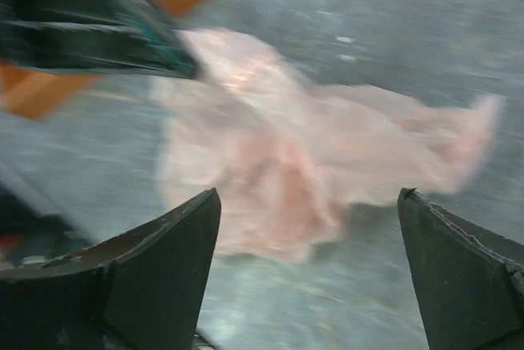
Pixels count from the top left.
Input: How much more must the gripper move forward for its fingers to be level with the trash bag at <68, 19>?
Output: 70 mm
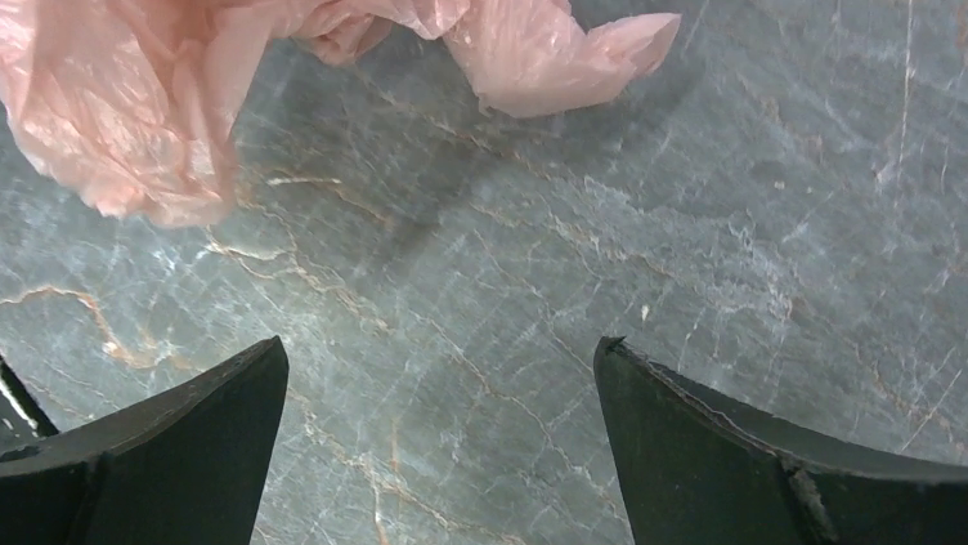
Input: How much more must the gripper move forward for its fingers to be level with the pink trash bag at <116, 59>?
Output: 60 mm
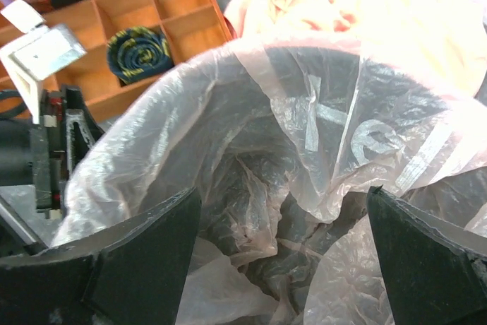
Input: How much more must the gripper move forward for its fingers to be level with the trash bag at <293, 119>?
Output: 74 mm
